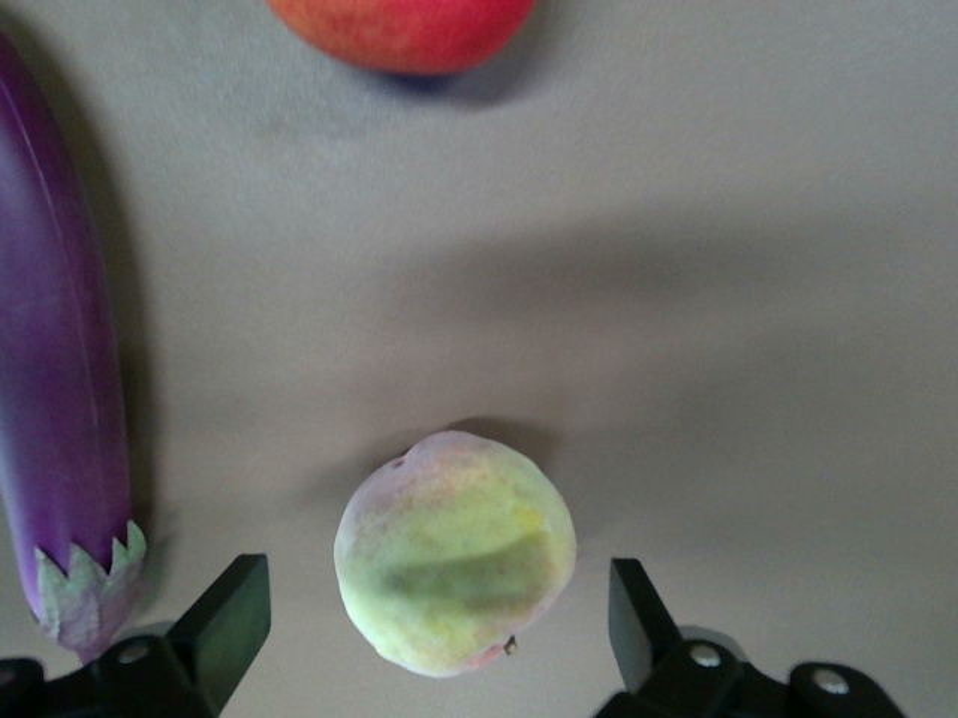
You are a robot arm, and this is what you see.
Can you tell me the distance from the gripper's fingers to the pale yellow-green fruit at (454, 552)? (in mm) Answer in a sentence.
Distance from the claw tips to the pale yellow-green fruit at (454, 552) is estimated at 6 mm.

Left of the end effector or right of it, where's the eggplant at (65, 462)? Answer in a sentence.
To line up with the eggplant at (65, 462), the gripper must shift left.

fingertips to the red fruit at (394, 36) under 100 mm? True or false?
false

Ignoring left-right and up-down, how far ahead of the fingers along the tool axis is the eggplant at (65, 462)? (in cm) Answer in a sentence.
Looking down the gripper's axis, the fingertips are behind the eggplant at (65, 462) by 3.2 cm.

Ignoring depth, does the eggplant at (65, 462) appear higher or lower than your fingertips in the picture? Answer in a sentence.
In the picture, the eggplant at (65, 462) appears higher than the fingertips.

